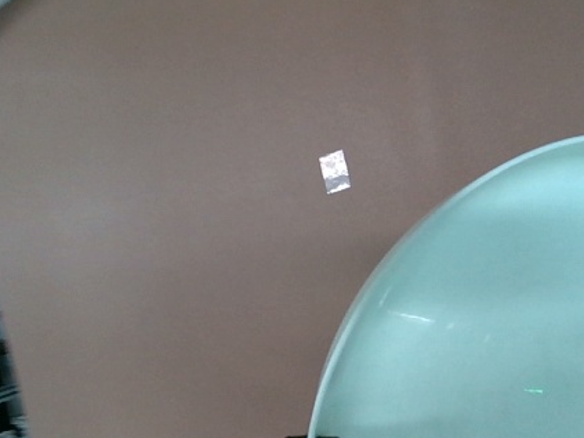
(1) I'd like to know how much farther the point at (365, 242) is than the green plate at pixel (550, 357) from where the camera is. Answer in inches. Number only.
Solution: 9.6
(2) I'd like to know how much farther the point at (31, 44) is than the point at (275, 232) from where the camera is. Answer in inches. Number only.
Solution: 9.6
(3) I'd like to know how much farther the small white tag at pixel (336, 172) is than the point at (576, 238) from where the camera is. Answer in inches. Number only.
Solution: 10.5
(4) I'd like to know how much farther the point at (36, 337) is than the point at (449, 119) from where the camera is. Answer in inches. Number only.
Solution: 18.2
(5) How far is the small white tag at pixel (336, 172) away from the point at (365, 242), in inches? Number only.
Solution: 2.3
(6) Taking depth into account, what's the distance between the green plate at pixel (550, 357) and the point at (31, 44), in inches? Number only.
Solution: 28.7
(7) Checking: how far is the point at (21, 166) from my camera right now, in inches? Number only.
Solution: 30.5
